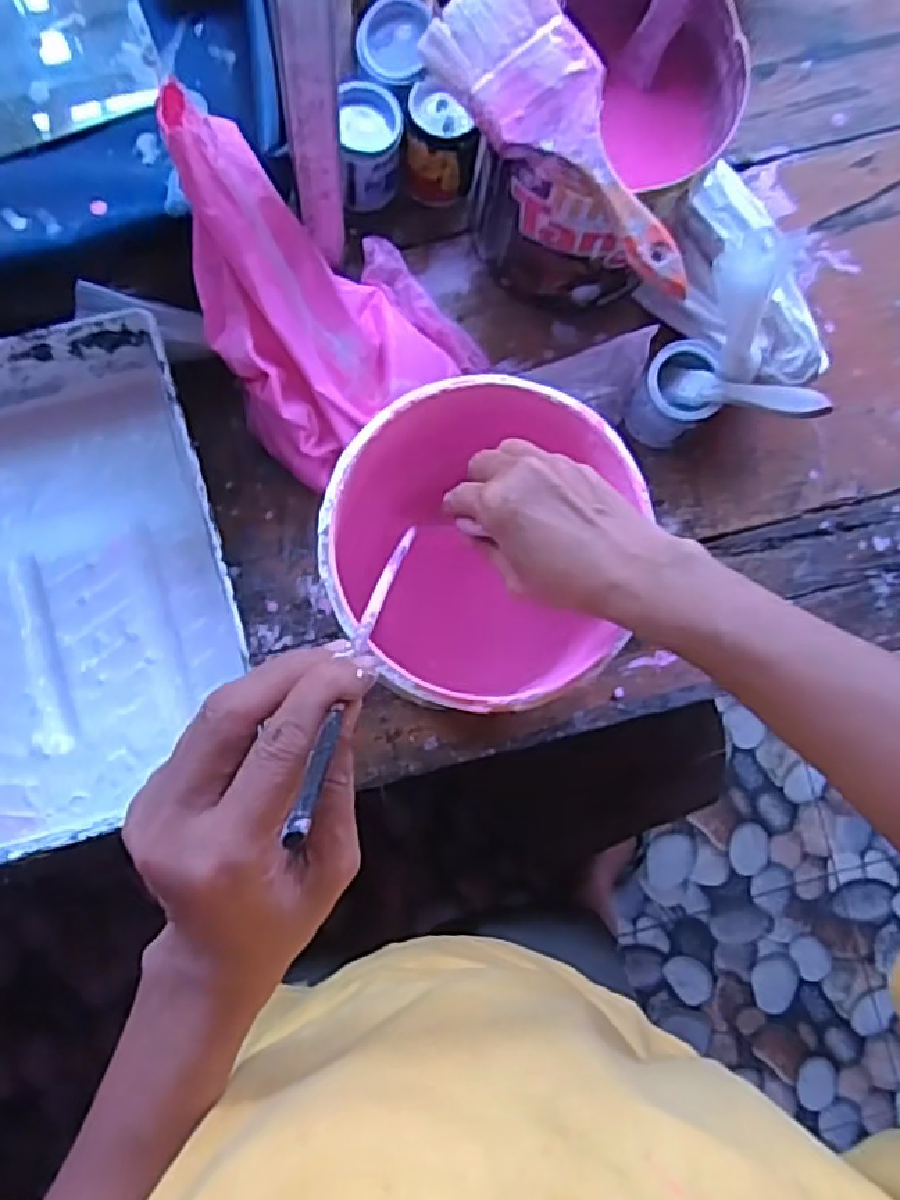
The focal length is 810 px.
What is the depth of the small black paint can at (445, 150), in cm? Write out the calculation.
Edges: (433, 79), (426, 206)
Real size ≈ 9.3 cm
Apparent size = √((433 − 426)² + (206 − 79)²) = 127 px
Depth = focal length × real size / apparent size = 810 × 9.3 / 127 = 59.3 cm
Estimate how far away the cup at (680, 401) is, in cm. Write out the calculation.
Edges: (672, 341), (672, 446)
Real size ≈ 7.7 cm
Apparent size = 446 − 341 = 105 px
Depth = focal length × real size / apparent size = 810 × 7.7 / 105 = 59.4 cm
